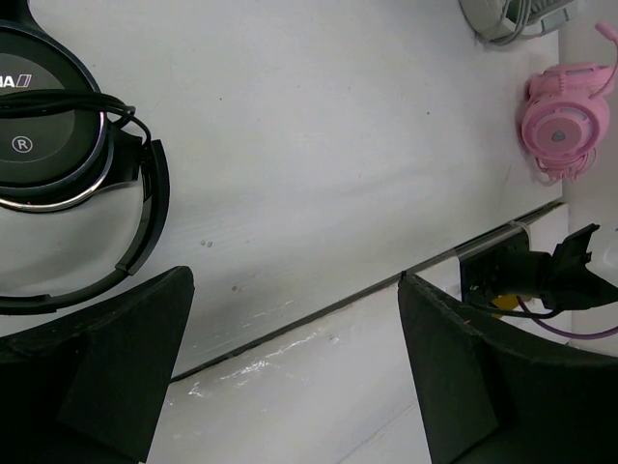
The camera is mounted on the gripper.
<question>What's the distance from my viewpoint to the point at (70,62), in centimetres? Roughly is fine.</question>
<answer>16 centimetres.</answer>
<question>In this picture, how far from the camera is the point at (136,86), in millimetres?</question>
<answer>233 millimetres.</answer>
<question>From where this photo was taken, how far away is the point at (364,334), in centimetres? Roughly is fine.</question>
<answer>37 centimetres.</answer>
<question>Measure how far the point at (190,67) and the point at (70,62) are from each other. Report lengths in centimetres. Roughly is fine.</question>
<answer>11 centimetres.</answer>
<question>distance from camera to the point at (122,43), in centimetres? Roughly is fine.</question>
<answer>23 centimetres.</answer>
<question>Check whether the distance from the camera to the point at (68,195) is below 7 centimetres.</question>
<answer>No.</answer>
